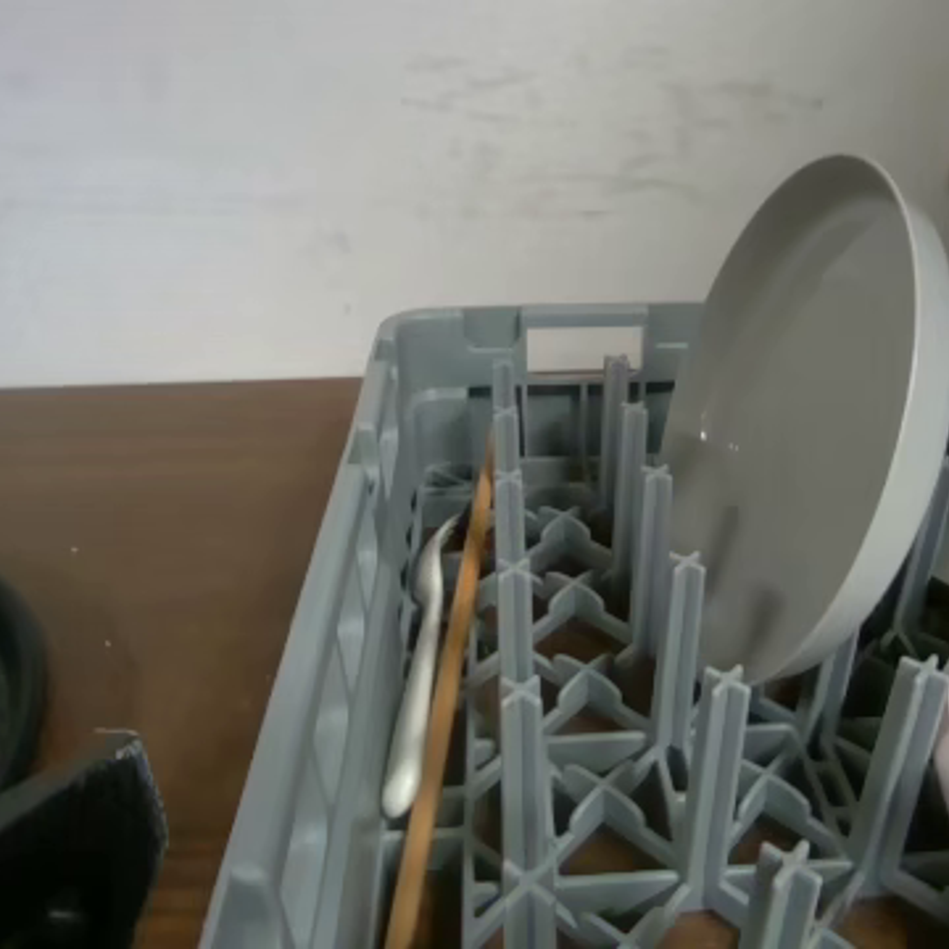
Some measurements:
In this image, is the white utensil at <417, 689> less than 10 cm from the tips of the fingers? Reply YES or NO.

NO.

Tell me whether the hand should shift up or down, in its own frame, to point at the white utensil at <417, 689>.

Down.

